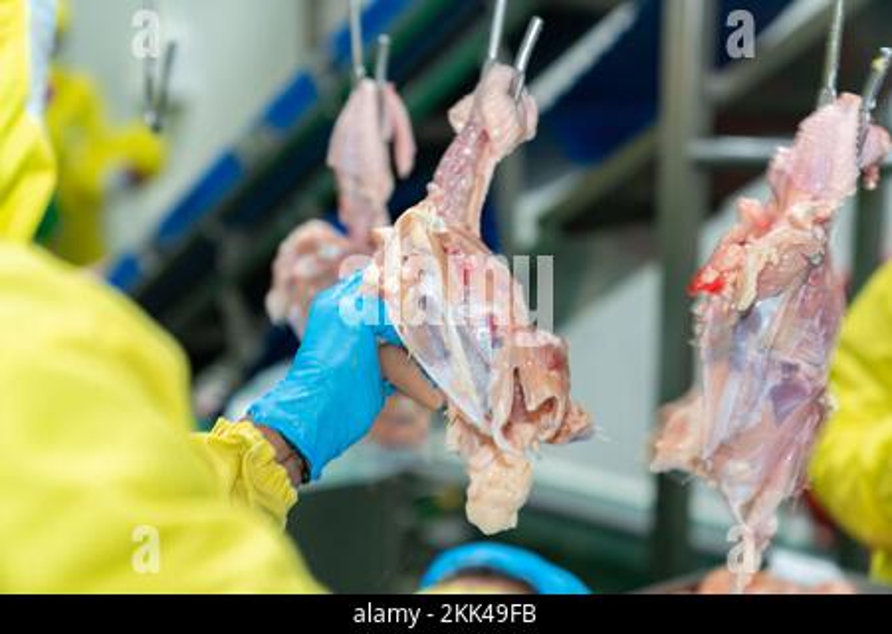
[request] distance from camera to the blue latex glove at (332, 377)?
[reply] 122.4cm.
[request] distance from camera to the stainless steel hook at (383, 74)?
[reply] 131.7cm.
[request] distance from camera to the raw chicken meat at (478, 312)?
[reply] 118.0cm.
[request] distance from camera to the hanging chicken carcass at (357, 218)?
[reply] 139.1cm.
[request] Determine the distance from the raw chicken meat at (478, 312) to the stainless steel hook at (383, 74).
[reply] 23.2cm.
